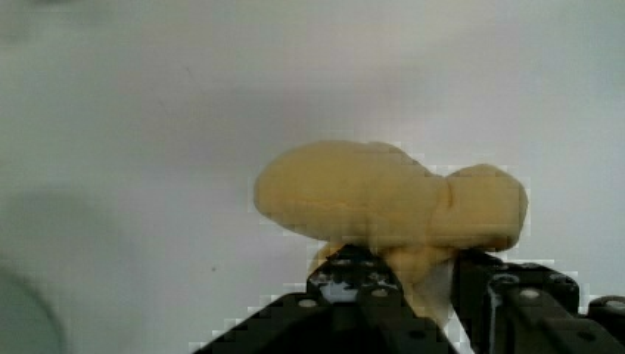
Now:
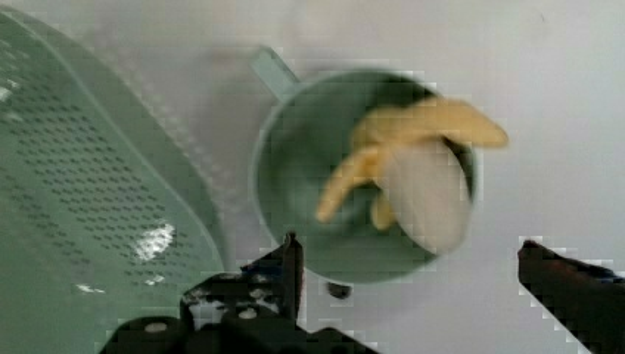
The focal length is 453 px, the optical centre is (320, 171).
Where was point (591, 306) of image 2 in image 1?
on the gripper
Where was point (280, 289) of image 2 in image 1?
on the gripper
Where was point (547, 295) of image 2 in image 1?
on the gripper
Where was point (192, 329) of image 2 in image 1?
on the gripper
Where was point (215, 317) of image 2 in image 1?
on the gripper
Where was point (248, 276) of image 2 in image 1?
on the gripper
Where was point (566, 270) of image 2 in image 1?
on the gripper
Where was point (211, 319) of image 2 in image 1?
on the gripper
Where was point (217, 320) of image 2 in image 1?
on the gripper
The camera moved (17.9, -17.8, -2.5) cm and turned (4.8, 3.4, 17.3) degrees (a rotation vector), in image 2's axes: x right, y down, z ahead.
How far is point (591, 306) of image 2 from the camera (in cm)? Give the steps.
Same point in image 1: it moves with the camera, so can't triangulate
Estimated depth ≈ 12.5 cm
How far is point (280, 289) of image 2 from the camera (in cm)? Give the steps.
Same point in image 1: it moves with the camera, so can't triangulate
Estimated depth ≈ 11.5 cm
